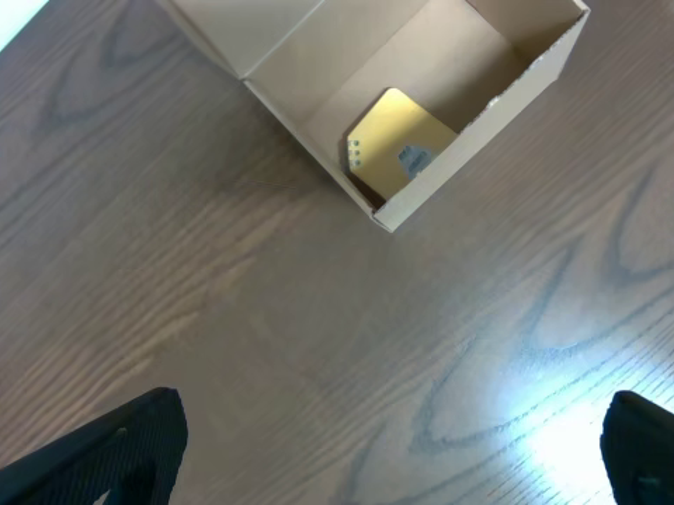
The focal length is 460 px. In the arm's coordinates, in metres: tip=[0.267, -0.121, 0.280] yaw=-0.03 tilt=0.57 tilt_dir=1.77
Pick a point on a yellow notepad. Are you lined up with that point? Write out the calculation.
Yellow notepad: at (400, 138)
Going straight down, the gripper lands at: (436, 327)
Error right in the image ≈ -0.029 m
Error up in the image ≈ 0.158 m
Image right, in the arm's axes = (cos(yaw), sin(yaw)) = (cos(-0.03), sin(-0.03)) = (1.000, -0.030)
Image up, in the arm's axes = (-sin(yaw), cos(yaw)) = (0.030, 1.000)
Move = error right × image right + error up × image up = -0.029 × (1.000, -0.030) + 0.158 × (0.030, 1.000) = (-0.024, 0.159) m
New position = tip + move = (0.267, -0.121) + (-0.024, 0.159) = (0.243, 0.038) m
Distance to move = √((-0.024)² + 0.159²) = 0.161 m
Lined up (within 0.02 m)? 0.161 ≥ 0.02, so no
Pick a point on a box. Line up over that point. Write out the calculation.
Box: at (472, 55)
Going straight down, the gripper lands at: (436, 327)
Error right in the image ≈ 0.032 m
Error up in the image ≈ 0.234 m
Image right, in the arm's axes = (cos(yaw), sin(yaw)) = (cos(-0.03), sin(-0.03)) = (1.000, -0.030)
Image up, in the arm's axes = (-sin(yaw), cos(yaw)) = (0.030, 1.000)
Move = error right × image right + error up × image up = 0.032 × (1.000, -0.030) + 0.234 × (0.030, 1.000) = (0.039, 0.233) m
New position = tip + move = (0.267, -0.121) + (0.039, 0.233) = (0.306, 0.112) m
Distance to move = √(0.039² + 0.233²) = 0.236 m
Lined up before moving (within 0.02 m)? 0.236 ≥ 0.02, so no
